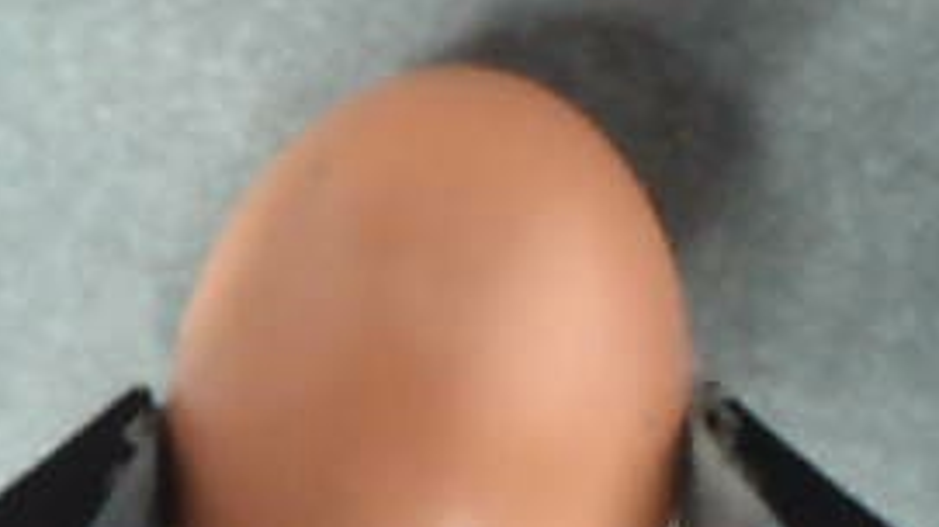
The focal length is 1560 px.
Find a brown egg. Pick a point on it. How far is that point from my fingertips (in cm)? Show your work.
Where the fingertips would meet: pixel (442, 428), depth ~ 13.4 cm
Brown egg: pixel (434, 355), depth ~ 11.1 cm
Forward = object depth - fingertip depth = 11.1 - 13.4 = -2.3 cm
Right of the fingertips ~ 0.0 cm
Down from the fingertips ~ -1.0 cm
Straight-line distance = sqrt(forward**2 + right**2 + down**2) = sqrt((-2.3)**2 + 0.0**2 + (-1.0)**2) = 2.5 cm
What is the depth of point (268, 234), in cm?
12.2
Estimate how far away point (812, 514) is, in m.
0.108
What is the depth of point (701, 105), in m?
0.146
